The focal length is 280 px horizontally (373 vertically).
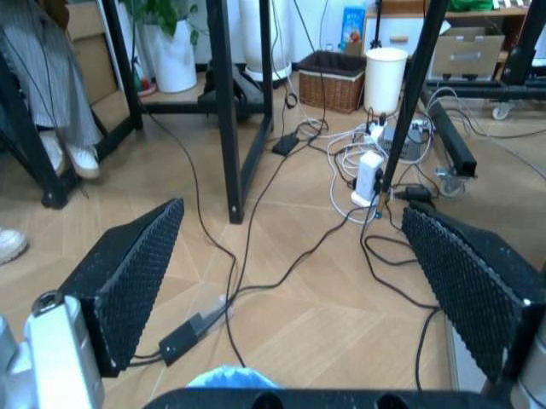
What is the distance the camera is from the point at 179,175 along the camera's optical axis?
55.18 inches

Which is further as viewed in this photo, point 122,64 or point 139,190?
point 122,64

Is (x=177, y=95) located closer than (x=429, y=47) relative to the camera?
No

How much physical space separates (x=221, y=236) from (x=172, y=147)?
73.5 cm

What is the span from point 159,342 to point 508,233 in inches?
48.21

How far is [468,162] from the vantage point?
1.058 m

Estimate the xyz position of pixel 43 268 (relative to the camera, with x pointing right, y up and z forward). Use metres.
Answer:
(-0.842, -0.173, 1.014)

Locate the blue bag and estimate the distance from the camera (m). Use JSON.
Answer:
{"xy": [227, 377], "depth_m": 0.472}

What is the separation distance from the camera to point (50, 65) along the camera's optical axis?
1.083 m

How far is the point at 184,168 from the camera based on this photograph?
57.12 inches

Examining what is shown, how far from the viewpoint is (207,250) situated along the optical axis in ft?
3.408

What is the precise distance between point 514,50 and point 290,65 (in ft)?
4.588

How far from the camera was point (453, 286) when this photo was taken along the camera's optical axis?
9.4 cm

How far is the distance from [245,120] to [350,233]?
1.019 m

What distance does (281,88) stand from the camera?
2173mm

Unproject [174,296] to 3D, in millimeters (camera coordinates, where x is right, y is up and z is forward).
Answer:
(-318, -220, 903)

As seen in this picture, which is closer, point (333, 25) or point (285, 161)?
point (285, 161)

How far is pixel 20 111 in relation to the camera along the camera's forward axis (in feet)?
3.574
